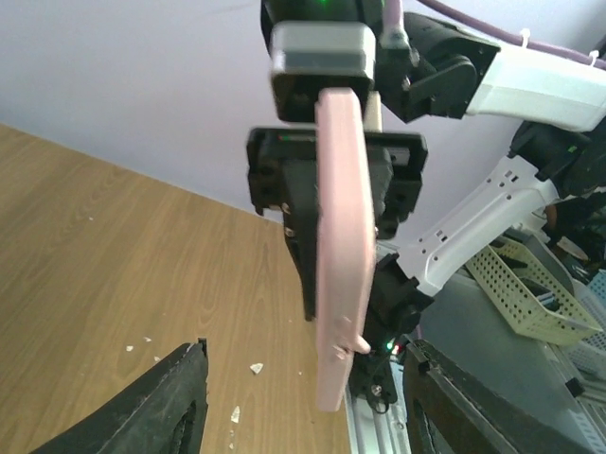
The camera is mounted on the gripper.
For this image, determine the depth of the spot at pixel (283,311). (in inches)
I'd estimate 21.9 inches.
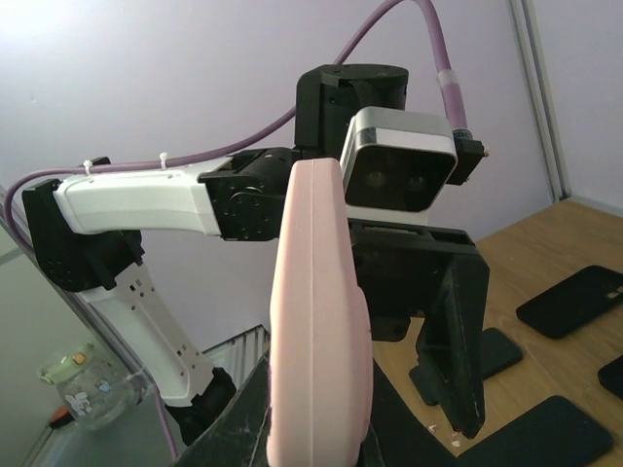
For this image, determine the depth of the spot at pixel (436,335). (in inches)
I'd estimate 7.8 inches.
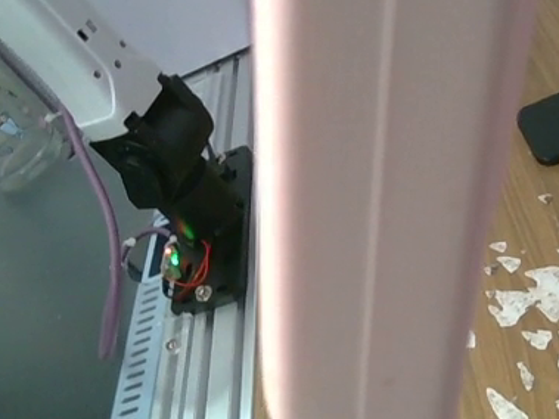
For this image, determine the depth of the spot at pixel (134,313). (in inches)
I'd estimate 21.3 inches.
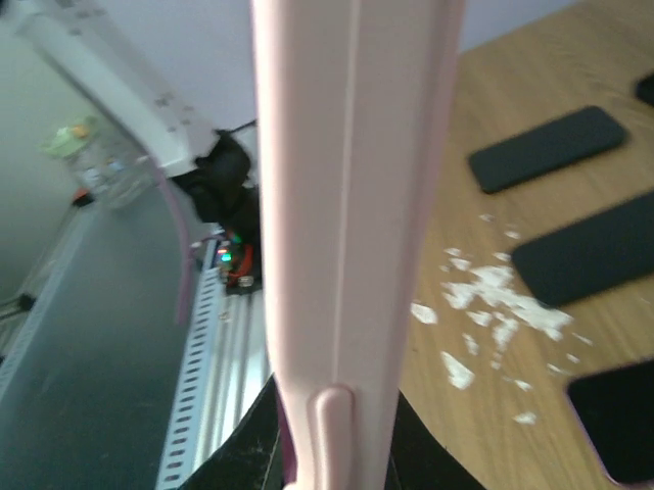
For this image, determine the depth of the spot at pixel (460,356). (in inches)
I'd estimate 13.2 inches.
